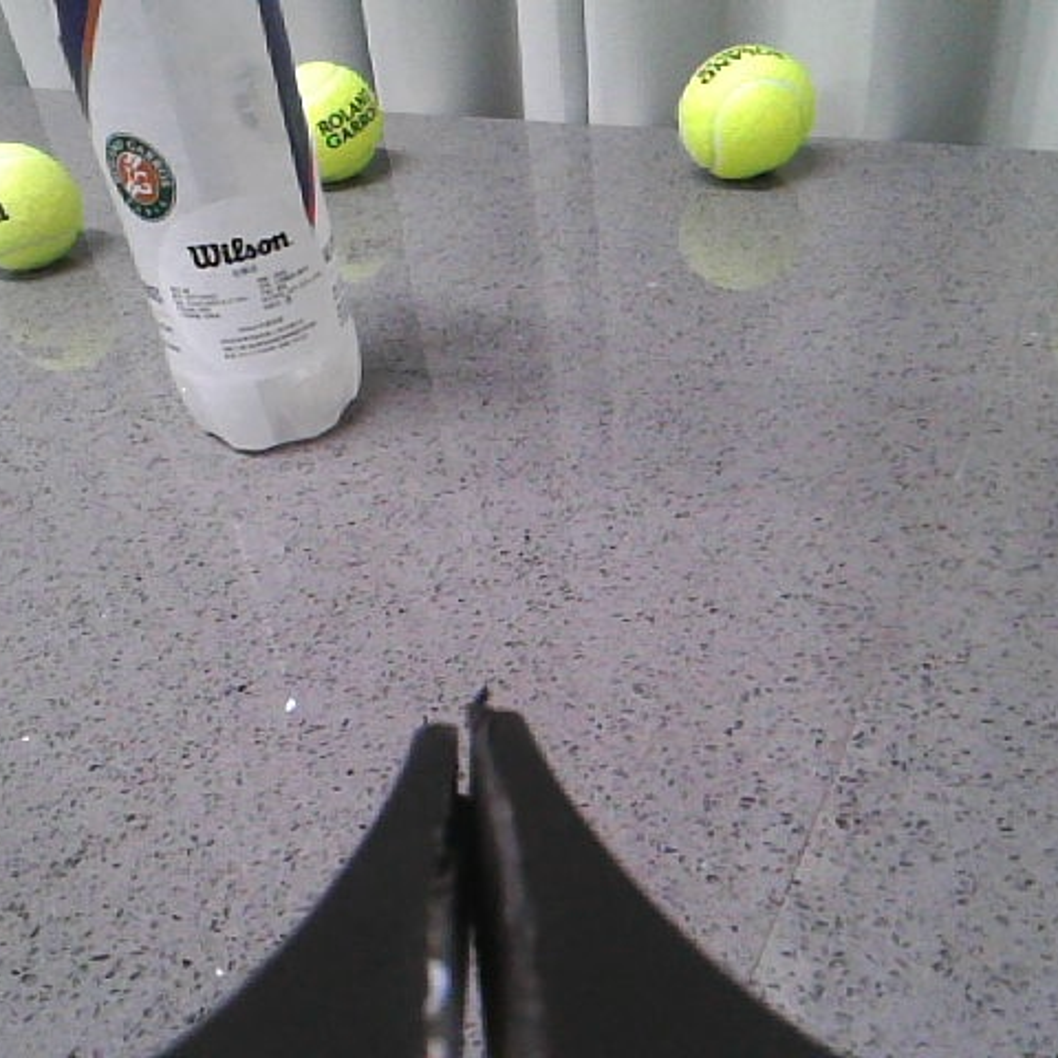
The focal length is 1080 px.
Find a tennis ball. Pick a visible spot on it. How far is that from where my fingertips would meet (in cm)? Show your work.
Where the fingertips would meet: at (479, 801), depth ≈ 11.7 cm
Tennis ball: at (750, 100), depth ≈ 55.3 cm
Ahead = object depth - fingertip depth = 55.3 - 11.7 = 43.6 cm
Right of the fingertips ≈ 14.8 cm
Down from the fingertips ≈ -23.6 cm
Total distance = √(ahead² + right² + down²) = √(43.6² + 14.8² + (-23.6)²) = 51.7 cm
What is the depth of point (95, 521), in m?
0.407
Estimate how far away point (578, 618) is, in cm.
33.8
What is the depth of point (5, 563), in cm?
39.4
